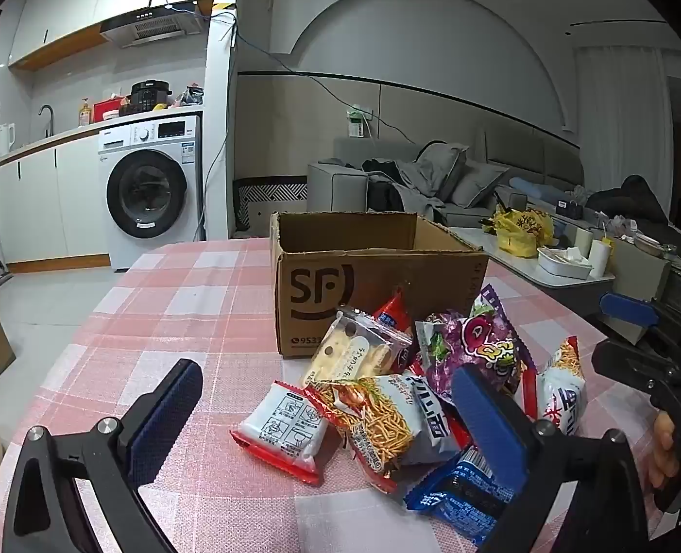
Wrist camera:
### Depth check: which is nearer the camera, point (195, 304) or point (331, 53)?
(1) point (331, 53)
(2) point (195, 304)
2

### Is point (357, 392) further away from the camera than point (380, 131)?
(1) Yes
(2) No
2

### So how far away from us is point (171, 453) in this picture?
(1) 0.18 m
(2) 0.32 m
1

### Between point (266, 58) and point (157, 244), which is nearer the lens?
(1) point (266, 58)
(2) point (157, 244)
2

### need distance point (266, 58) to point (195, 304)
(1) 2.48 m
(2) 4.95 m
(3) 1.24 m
1

